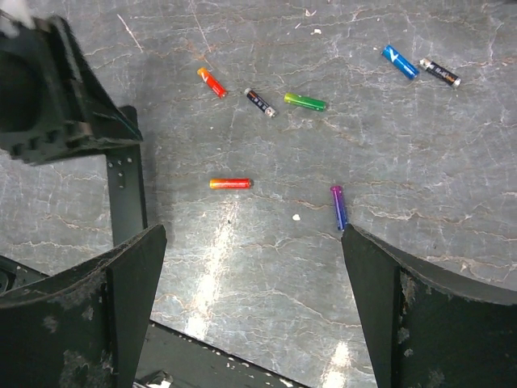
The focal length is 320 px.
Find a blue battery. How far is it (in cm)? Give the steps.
Position in the image: (390, 52)
Opposite edges: (384, 48), (415, 75)
Apparent size = √((415 - 384)² + (75 - 48)²) = 41 px
Physical size ≈ 4.1 cm
Distance = focal length · physical size / apparent size = 320 · 4.1 / 41 = 32.0 cm
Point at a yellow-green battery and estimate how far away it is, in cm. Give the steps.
Position in the image: (304, 101)
Opposite edges: (284, 96), (325, 107)
Apparent size = √((325 - 284)² + (107 - 96)²) = 42 px
Physical size ≈ 4.3 cm
Distance = focal length · physical size / apparent size = 320 · 4.3 / 42 = 32.8 cm
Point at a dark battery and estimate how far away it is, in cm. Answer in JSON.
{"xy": [254, 97], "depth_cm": 33.5}
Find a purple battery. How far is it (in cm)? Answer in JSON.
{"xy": [336, 190], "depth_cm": 30.6}
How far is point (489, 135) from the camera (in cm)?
29.2
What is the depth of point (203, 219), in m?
0.339
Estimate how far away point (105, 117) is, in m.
0.278
